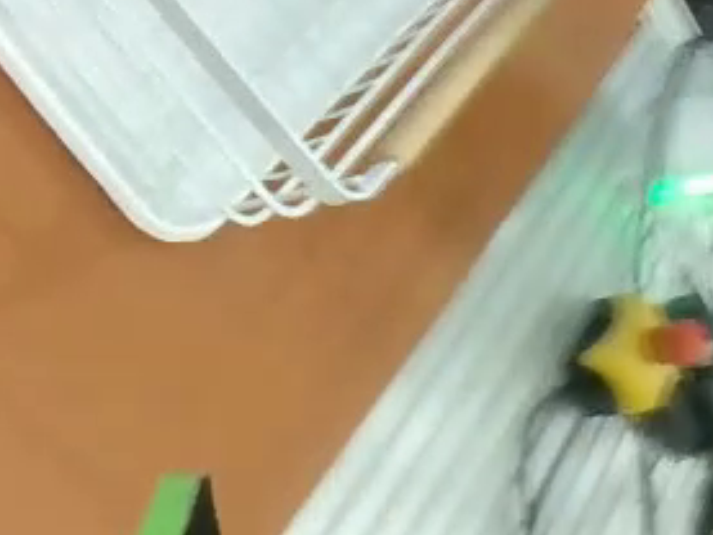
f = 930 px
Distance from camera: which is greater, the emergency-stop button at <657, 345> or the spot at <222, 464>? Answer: emergency-stop button at <657, 345>
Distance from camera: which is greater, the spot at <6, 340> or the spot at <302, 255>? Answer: spot at <302, 255>
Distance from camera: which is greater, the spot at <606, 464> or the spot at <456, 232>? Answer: spot at <606, 464>
